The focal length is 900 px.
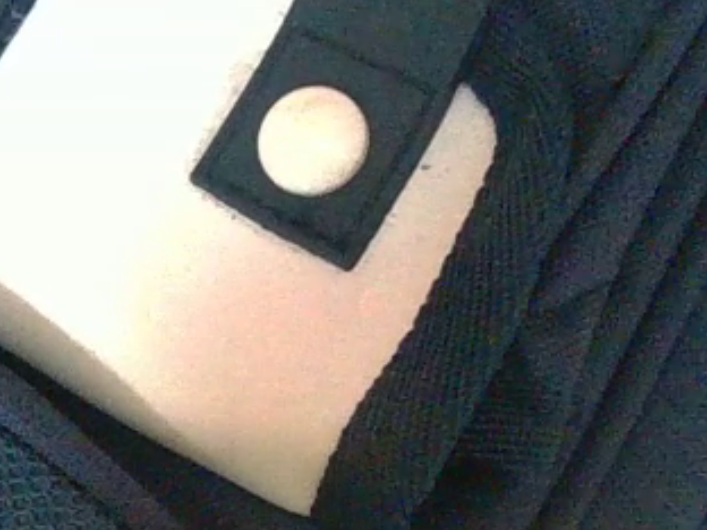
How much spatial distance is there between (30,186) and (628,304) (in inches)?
3.10

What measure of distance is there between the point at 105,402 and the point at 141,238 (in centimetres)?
2.1

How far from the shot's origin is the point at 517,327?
108mm

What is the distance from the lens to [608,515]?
0.390 ft

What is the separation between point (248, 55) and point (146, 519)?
0.059 meters

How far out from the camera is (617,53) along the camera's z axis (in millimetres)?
114

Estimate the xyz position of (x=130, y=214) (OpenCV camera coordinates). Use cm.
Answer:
(-2.9, -0.6, 11.4)

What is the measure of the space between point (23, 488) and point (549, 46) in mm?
82

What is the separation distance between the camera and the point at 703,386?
0.395 feet

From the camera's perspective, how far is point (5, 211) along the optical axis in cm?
11.6

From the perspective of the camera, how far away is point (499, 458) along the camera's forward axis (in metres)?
0.110

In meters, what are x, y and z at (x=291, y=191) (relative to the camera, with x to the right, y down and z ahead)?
(-0.008, -0.009, 0.111)

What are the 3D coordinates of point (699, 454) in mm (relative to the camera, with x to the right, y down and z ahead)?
(46, 25, 121)

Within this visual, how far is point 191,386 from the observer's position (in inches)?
4.23

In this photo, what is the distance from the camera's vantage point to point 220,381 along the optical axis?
10.8cm

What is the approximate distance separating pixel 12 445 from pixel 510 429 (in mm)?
59

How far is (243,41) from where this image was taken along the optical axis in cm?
11.7
